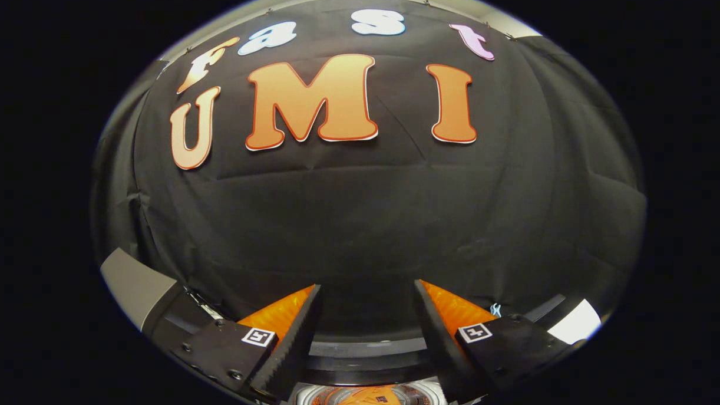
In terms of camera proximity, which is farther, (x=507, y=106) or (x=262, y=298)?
(x=262, y=298)

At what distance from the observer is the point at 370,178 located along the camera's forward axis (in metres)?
0.500

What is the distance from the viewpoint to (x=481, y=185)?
517mm

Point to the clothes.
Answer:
[365,401]

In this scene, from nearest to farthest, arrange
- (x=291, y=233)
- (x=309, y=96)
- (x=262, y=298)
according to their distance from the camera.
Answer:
(x=309, y=96) < (x=291, y=233) < (x=262, y=298)

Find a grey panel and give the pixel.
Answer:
(135, 286)

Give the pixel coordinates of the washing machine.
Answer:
[368, 360]

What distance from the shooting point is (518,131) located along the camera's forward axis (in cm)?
45.9

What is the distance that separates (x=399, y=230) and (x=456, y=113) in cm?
44.5

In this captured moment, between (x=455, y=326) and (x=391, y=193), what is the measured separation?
45.8 centimetres

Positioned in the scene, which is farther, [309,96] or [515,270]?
[515,270]

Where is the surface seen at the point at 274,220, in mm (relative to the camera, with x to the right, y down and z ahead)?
(-256, 59, 523)

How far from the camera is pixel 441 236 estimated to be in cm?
55.9

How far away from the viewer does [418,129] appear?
466 mm

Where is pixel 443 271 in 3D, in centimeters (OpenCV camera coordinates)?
(30.6, 28.9, 60.3)

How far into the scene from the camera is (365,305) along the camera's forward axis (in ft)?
2.070

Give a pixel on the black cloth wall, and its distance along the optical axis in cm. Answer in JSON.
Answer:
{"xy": [368, 227], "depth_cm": 53.9}

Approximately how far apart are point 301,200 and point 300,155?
0.467 feet

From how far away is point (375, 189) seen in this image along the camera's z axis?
509 mm

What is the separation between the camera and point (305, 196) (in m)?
0.506

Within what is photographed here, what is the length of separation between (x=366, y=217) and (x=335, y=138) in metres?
0.262
